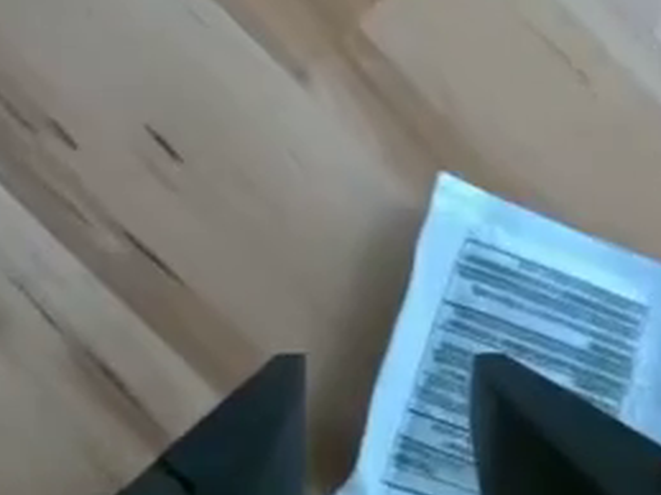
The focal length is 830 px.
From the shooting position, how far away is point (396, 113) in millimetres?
136

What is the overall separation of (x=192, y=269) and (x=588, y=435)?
0.068 meters

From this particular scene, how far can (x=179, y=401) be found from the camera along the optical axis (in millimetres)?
126

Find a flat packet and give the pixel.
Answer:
[539,358]

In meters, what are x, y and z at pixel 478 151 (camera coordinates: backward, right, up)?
(-0.138, 0.025, 0.016)

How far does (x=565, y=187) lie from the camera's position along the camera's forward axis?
14.0 centimetres

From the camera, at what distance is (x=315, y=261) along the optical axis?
132 millimetres

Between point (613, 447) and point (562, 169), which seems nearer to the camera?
point (613, 447)

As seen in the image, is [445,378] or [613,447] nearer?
[613,447]

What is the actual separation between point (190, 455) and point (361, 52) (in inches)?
3.20

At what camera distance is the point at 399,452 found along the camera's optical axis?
0.131 m

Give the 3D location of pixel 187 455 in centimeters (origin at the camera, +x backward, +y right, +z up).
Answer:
(-7.5, -1.3, -1.9)

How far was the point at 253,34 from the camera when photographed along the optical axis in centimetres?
13.3

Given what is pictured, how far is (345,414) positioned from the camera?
13.1cm

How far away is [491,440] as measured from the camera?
0.094 meters

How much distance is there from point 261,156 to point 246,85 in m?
0.012

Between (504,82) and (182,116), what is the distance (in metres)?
0.054

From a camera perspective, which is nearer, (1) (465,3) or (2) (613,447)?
(2) (613,447)
